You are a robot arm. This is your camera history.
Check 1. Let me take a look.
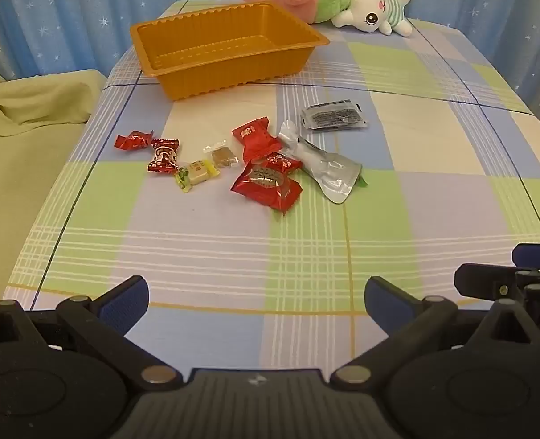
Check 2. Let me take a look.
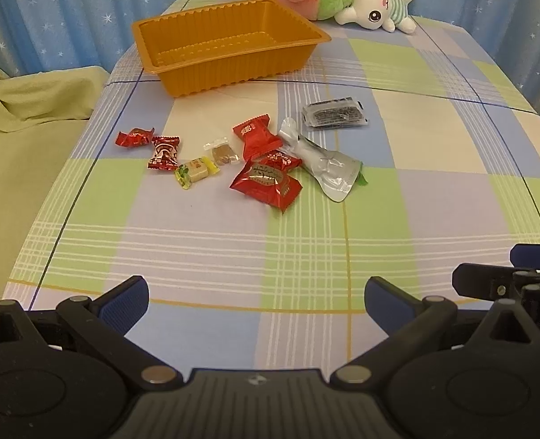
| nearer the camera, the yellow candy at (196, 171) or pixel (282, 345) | pixel (282, 345) |
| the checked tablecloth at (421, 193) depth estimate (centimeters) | 36.3 |
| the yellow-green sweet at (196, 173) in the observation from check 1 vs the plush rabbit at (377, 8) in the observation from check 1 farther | plush rabbit |
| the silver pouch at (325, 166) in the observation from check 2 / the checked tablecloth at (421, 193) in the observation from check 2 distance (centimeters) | 12.2 |
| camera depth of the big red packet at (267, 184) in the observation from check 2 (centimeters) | 32.8 |
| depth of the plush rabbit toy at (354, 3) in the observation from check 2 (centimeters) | 57.2 |
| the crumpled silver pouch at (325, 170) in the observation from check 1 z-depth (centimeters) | 35.6 |
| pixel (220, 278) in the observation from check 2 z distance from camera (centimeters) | 29.7 |
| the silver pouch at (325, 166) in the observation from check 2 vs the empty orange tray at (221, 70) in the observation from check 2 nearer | silver pouch |
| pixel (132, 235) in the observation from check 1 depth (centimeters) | 31.8 |
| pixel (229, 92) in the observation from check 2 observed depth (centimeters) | 45.8 |
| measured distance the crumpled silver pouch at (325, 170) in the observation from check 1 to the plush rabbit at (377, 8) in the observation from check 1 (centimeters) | 47.2 |
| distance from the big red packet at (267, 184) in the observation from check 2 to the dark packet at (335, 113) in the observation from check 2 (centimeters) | 15.4 |
